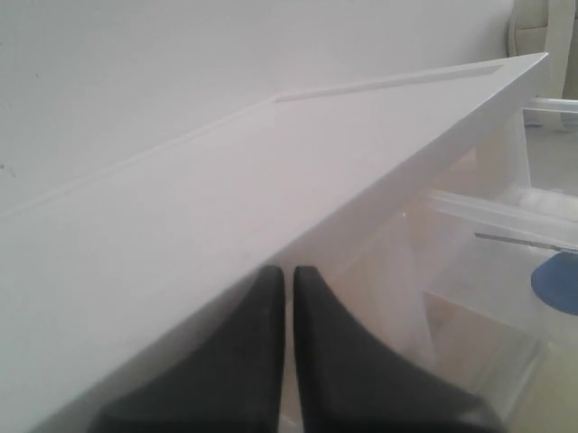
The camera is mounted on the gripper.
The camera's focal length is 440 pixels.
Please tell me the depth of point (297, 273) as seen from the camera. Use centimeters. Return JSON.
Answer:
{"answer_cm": 11.0}
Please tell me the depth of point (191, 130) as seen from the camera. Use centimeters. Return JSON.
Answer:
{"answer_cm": 36.4}
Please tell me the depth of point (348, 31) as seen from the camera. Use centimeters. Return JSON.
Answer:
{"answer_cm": 49.2}
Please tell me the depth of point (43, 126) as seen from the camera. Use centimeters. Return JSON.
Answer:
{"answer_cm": 28.8}
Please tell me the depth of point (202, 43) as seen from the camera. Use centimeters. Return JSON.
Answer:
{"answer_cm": 36.2}
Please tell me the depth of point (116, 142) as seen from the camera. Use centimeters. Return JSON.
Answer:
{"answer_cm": 32.2}
